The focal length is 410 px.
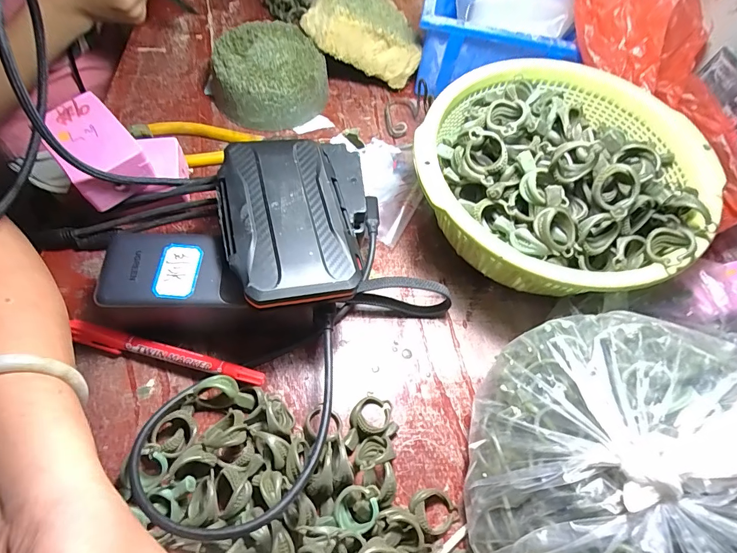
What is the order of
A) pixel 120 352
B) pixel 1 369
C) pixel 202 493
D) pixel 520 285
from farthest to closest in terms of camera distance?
pixel 520 285
pixel 120 352
pixel 202 493
pixel 1 369

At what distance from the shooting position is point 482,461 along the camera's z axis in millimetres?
222

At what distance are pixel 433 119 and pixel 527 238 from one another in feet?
0.37

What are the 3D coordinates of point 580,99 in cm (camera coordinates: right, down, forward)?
(17.3, -14.4, 35.6)

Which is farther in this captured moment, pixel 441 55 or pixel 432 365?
pixel 441 55

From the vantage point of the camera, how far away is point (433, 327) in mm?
306

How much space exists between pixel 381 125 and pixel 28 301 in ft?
1.08

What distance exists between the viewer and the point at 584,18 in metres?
0.36

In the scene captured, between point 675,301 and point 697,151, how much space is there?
0.12 metres

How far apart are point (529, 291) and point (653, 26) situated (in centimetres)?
23.9

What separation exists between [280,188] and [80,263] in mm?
169

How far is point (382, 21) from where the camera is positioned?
406mm

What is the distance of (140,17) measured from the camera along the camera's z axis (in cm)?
40.2

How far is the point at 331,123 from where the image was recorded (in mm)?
407

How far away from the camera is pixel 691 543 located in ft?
0.54

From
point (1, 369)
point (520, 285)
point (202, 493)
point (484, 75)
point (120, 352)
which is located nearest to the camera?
point (1, 369)

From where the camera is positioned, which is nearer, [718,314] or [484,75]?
[718,314]

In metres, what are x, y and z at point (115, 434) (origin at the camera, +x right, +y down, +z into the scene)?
(-0.157, 0.098, 0.237)

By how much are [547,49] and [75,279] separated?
1.431 ft

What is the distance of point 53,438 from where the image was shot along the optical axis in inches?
7.00

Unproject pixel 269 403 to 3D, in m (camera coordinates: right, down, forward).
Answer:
(-0.059, 0.076, 0.238)

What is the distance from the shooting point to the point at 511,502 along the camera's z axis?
0.21 m

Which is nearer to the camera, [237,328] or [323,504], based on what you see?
[323,504]
